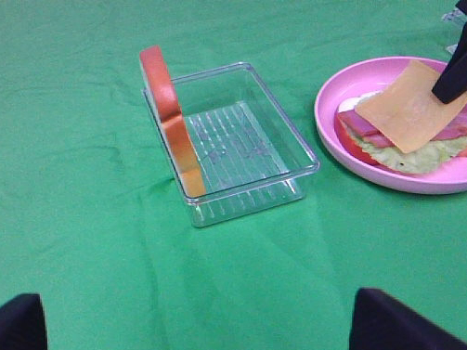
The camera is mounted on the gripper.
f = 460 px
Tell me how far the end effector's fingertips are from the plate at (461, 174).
Around 17.3 inches.
